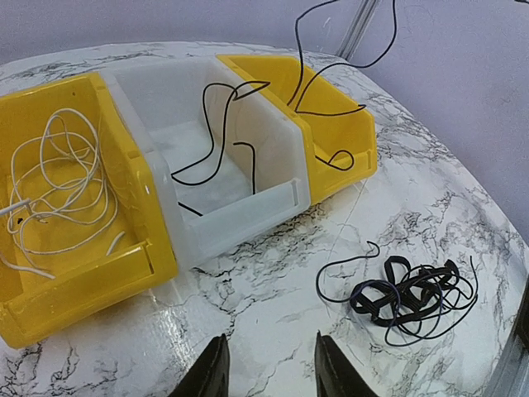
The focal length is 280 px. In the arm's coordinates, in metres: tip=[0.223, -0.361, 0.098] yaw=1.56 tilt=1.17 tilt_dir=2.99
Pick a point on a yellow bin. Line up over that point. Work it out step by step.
Yellow bin: pixel (39, 305)
Spot straight below the gripper: (229, 372)
Gap right in the image ≈ -0.115 m
Gap up in the image ≈ 0.010 m
Image right, in the arm's axes = (cos(yaw), sin(yaw)) = (cos(1.56), sin(1.56)) = (0.011, 1.000)
Image up, in the arm's axes = (-sin(yaw), cos(yaw)) = (-1.000, 0.011)
Move = gap right · image right + gap up · image up = -0.115 · (0.011, 1.000) + 0.010 · (-1.000, 0.011) = (-0.011, -0.115) m
Goal = tip + move = (0.223, -0.361) + (-0.011, -0.115) = (0.212, -0.476) m
Length of the move = √((-0.011)² + (-0.115)²) = 0.116 m
Lined up before the move (within 0.02 m)? 0.116 ≥ 0.02, so no
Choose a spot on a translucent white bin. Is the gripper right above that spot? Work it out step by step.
Translucent white bin: pixel (157, 97)
Spot straight below the gripper: (229, 372)
Gap right in the image ≈ -0.101 m
Gap up in the image ≈ 0.221 m
Image right, in the arm's axes = (cos(yaw), sin(yaw)) = (cos(1.56), sin(1.56)) = (0.011, 1.000)
Image up, in the arm's axes = (-sin(yaw), cos(yaw)) = (-1.000, 0.011)
Move = gap right · image right + gap up · image up = -0.101 · (0.011, 1.000) + 0.221 · (-1.000, 0.011) = (-0.222, -0.099) m
Goal = tip + move = (0.223, -0.361) + (-0.222, -0.099) = (0.001, -0.460) m
Length of the move = √((-0.222)² + (-0.099)²) = 0.243 m
Lined up (within 0.02 m)? 0.243 ≥ 0.02, so no
